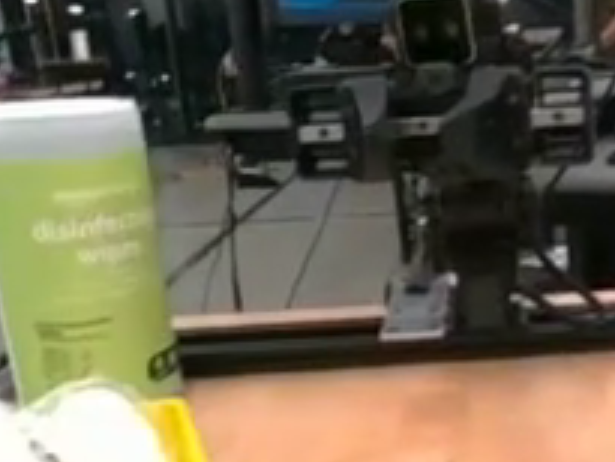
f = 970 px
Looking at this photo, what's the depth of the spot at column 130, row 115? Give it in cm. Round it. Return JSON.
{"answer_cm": 70}
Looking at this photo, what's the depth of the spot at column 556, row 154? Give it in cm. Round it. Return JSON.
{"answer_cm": 58}
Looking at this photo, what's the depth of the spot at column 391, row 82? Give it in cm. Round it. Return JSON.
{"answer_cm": 59}
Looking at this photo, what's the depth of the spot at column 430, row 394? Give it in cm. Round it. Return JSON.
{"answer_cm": 69}
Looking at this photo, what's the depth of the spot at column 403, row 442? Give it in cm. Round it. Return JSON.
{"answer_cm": 61}
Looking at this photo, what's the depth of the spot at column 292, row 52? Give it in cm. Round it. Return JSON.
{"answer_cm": 137}
